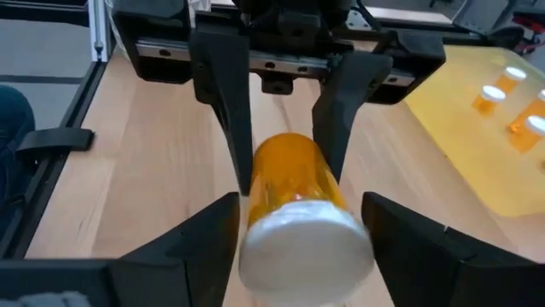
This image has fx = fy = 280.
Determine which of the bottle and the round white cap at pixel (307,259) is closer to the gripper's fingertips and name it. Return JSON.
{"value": "round white cap"}
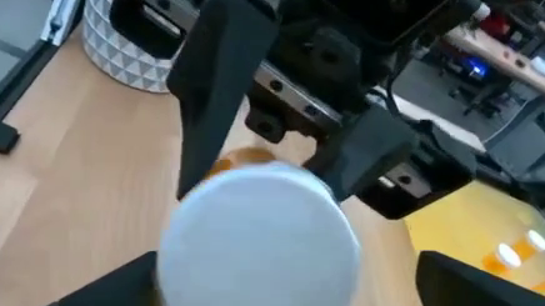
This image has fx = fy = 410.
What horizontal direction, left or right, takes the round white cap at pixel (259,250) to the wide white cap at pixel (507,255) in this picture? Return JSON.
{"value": "right"}
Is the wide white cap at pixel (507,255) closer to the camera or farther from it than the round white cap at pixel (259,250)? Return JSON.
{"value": "farther"}
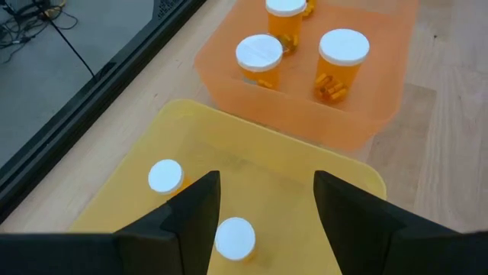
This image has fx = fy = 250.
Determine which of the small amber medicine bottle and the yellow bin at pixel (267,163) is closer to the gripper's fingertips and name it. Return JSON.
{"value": "yellow bin"}
